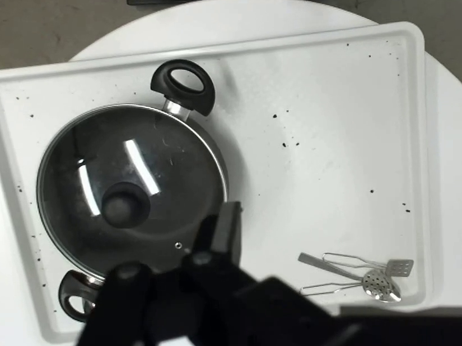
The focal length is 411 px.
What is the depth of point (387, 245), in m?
0.65
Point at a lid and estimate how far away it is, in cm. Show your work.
Location: (167, 175)
Opposite edges: (39, 212), (218, 167)
Size in the image = √((218 - 39)² + (212 - 167)²) = 185 px
Real size ≈ 25.3 cm
Distance from the camera = focal length × real size / size in the image = 411 × 25.3 / 185 = 56.2 cm
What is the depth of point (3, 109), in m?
0.62
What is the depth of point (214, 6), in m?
0.58
